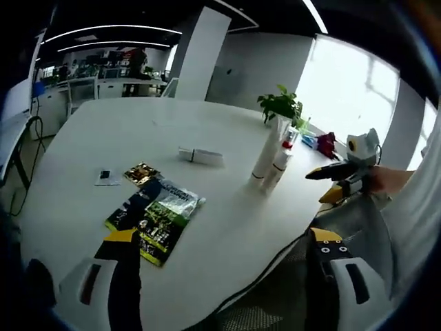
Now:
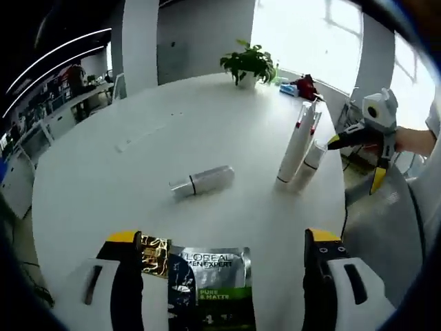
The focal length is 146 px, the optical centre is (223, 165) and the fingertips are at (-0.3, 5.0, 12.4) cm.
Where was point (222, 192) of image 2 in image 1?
[210, 168]
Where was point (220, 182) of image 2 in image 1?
[211, 162]
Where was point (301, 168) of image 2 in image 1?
[270, 169]
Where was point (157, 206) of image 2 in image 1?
[163, 156]
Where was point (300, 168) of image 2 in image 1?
[270, 168]
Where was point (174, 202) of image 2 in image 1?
[176, 160]
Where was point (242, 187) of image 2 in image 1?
[225, 172]
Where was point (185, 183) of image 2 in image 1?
[189, 150]
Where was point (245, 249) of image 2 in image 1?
[203, 198]
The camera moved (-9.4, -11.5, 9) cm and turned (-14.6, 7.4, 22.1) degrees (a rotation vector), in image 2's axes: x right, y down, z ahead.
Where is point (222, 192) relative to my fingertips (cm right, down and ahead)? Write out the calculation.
Match in image 1: (210, 168)
Lens distortion: small
Without the rotation = (210, 168) rotated by (14.6, -7.4, -22.1) degrees = (185, 139)
Shift in y = 139 − 192 = -53 px
Pixels from centre = 139 − 165 = -26 px
Depth = (focal length × move down − pixels from centre × move ahead) ÷ shift = (146 × (-11.5) − (-26) × 9) ÷ (-53) = (-1679 − (-234)) ÷ (-53) = -1445 ÷ (-53) = 27.3 cm
Right of the camera ≈ -0.3 cm
Down from the camera ≈ 5.2 cm
From the fingertips = (right, down, depth) − fingertips = (-0.3, 5.2, 27.3) − (-0.3, 5.0, 12.4) = (0.0, 0.2, 14.9) cm
Between the fingers? no
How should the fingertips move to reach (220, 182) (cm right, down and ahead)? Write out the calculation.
Match in image 1: (211, 162)
Lens distortion: small
Without the rotation = (211, 162) rotated by (14.6, -7.4, -22.1) degrees = (184, 133)
Shift in y = 133 − 182 = -49 px
Pixels from centre = 133 − 165 = -32 px
Depth = (focal length × move down − pixels from centre × move ahead) ÷ shift = (146 × (-11.5) − (-32) × 9) ÷ (-49) = (-1679 − (-288)) ÷ (-49) = -1391 ÷ (-49) = 28.4 cm
Right of the camera = (x − centre x) × depth ÷ focal length = (220 − 223) × 28.4 ÷ 146 = -0.6 cm
Down from the camera = (y − centre y) × depth ÷ focal length = (182 − 165) × 28.4 ÷ 146 = 3.3 cm
From the fingertips = (right, down, depth) − fingertips = (-0.6, 3.3, 28.4) − (-0.3, 5.0, 12.4) = (-0.3, -1.7, 16.0) cm
Between the fingers? no
